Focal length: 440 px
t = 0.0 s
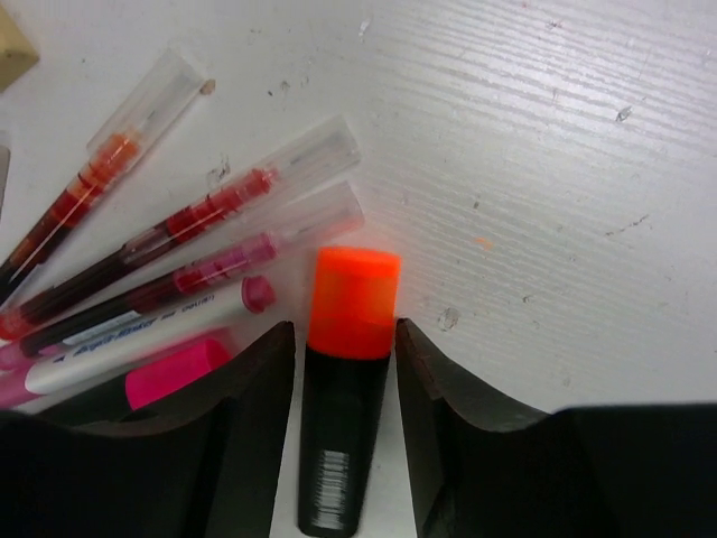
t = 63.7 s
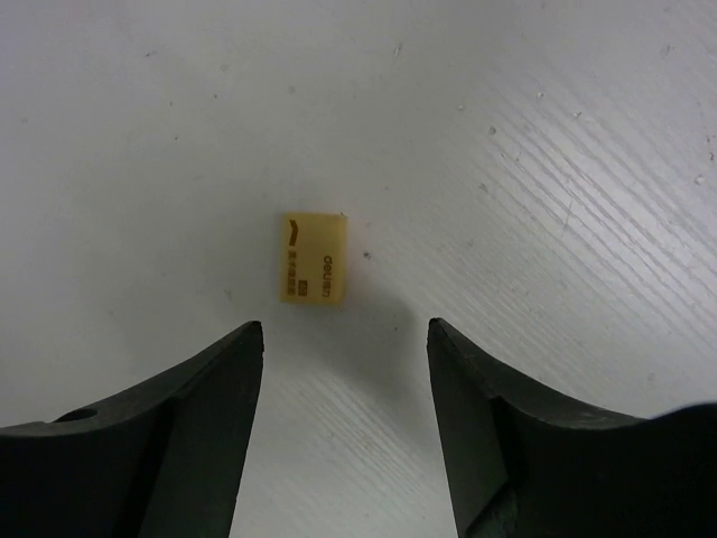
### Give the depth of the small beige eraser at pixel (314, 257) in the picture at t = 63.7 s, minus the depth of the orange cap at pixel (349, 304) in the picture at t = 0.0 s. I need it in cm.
2 cm

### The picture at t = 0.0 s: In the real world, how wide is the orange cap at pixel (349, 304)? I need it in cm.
about 3 cm

